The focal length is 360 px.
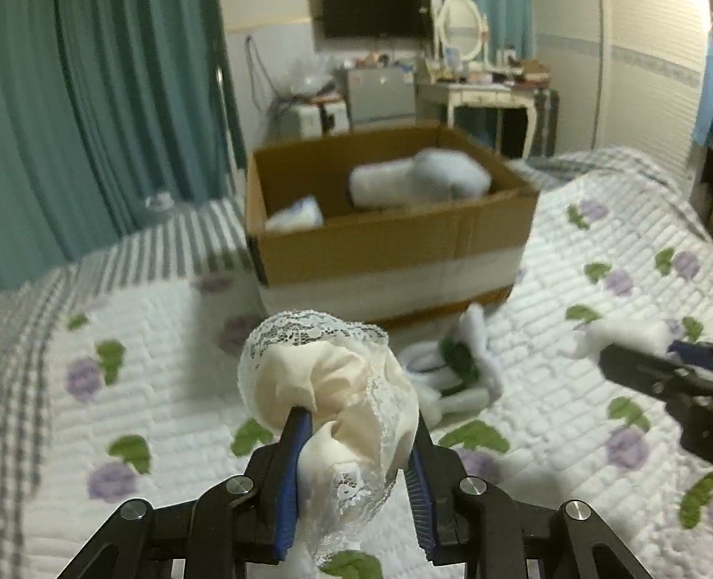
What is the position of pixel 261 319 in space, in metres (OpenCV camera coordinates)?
(-0.083, 0.025, 0.301)

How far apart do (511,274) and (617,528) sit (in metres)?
0.219

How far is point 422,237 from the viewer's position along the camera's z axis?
23.0 centimetres

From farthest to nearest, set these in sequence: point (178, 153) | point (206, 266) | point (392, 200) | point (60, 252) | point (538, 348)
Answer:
point (178, 153)
point (60, 252)
point (206, 266)
point (392, 200)
point (538, 348)

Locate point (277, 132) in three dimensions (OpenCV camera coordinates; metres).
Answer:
(-0.461, -0.947, 1.935)

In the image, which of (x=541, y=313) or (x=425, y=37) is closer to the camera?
(x=541, y=313)

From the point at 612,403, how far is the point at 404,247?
0.673 feet

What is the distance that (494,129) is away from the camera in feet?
7.594

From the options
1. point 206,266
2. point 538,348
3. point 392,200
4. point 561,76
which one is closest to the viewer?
point 538,348

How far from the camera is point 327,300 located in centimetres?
24.4

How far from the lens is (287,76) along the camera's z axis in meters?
1.775

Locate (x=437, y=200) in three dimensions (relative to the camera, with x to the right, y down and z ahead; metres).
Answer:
(0.065, -0.073, 0.274)

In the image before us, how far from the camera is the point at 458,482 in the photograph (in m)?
0.073

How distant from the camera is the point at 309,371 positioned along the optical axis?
103 mm

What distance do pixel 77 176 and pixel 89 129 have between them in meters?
0.315

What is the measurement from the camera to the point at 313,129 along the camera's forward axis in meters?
1.642

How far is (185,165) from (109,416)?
6.496 ft

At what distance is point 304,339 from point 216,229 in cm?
36.6

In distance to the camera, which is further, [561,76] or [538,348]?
[561,76]

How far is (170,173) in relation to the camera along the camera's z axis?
1832 mm

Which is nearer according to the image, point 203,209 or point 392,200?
point 392,200

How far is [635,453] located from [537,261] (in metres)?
0.228

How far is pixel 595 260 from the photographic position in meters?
0.352
